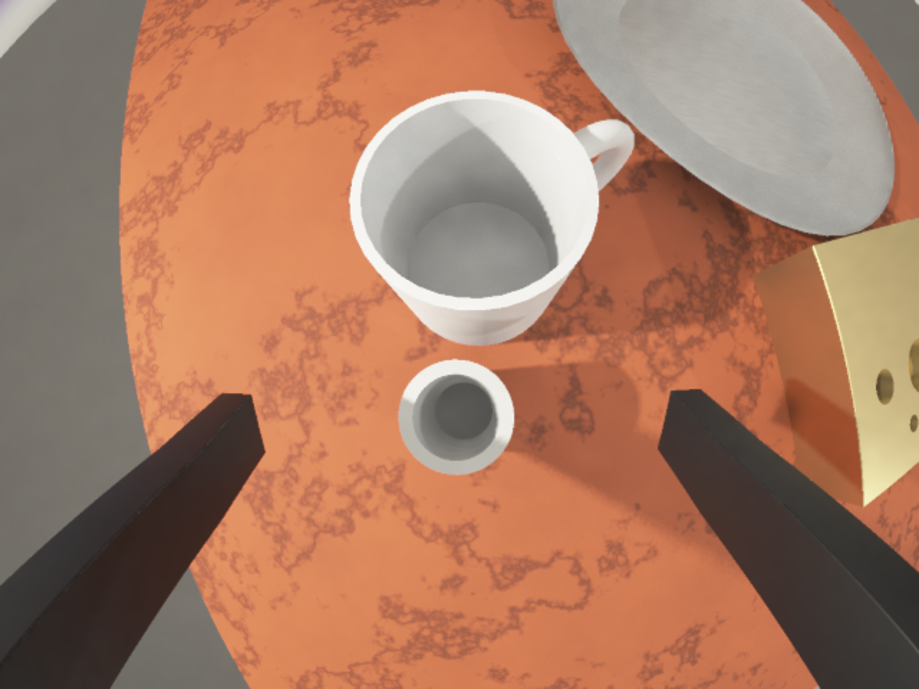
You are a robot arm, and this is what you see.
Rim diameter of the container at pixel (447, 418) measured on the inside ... 0.027 m
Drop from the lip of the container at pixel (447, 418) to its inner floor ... 0.049 m
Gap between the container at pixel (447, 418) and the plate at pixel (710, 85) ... 0.129 m
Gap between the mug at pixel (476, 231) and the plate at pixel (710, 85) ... 0.031 m
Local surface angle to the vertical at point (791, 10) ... 64 deg
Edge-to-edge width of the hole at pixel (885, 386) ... 0.016 m
